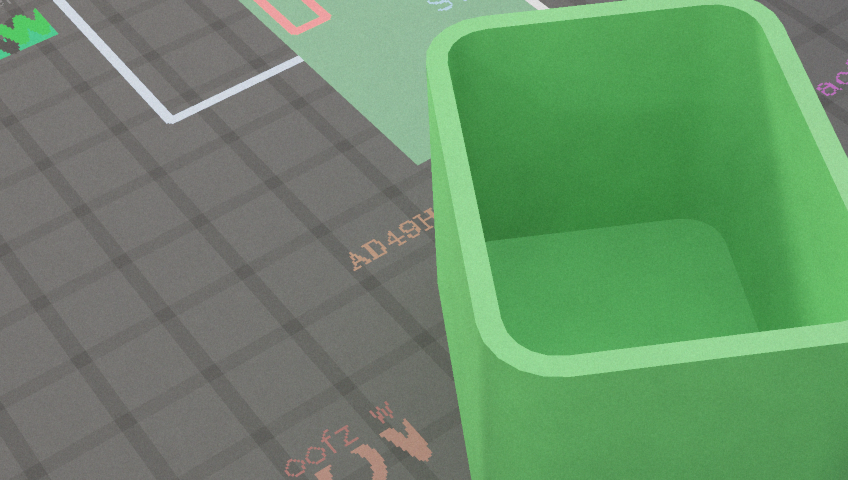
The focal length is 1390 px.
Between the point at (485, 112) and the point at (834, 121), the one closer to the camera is the point at (485, 112).
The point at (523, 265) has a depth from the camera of 38.8cm.
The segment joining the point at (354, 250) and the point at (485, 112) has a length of 6.4cm.
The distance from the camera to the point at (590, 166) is 37.8cm.
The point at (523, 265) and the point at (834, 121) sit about 11.5cm from each other.
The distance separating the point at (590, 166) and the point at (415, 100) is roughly 8.4cm.
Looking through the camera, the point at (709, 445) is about 28.9cm away.
